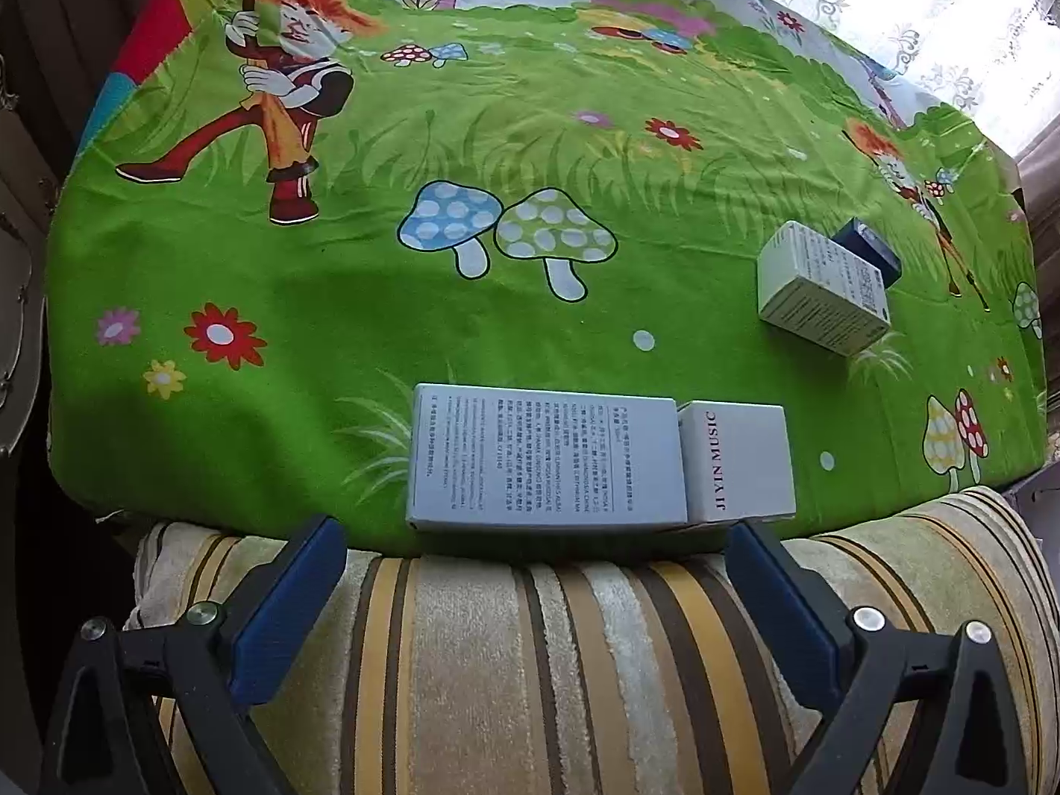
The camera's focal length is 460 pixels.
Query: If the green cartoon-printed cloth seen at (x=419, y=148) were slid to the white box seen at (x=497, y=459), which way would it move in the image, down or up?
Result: down
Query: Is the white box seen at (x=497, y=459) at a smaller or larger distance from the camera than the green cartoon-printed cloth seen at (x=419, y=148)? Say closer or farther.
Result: closer
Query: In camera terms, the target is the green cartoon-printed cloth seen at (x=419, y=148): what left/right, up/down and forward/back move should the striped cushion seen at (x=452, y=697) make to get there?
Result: 1.7 inches left / 8.1 inches up / 5.3 inches forward
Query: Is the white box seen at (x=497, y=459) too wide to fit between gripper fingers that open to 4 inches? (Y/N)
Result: N
